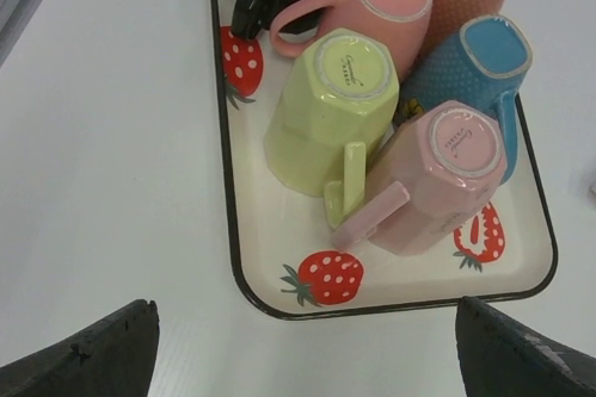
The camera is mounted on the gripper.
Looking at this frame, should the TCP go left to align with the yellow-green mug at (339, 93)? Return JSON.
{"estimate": false}
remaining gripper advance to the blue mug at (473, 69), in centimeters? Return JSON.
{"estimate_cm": 23.0}
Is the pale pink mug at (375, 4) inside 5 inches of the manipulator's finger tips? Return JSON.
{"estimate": false}
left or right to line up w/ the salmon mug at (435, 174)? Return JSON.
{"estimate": "right"}
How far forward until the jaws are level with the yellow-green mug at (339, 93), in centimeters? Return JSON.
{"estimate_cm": 18.6}
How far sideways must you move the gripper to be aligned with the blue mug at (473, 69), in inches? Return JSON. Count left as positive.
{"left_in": -4.4}
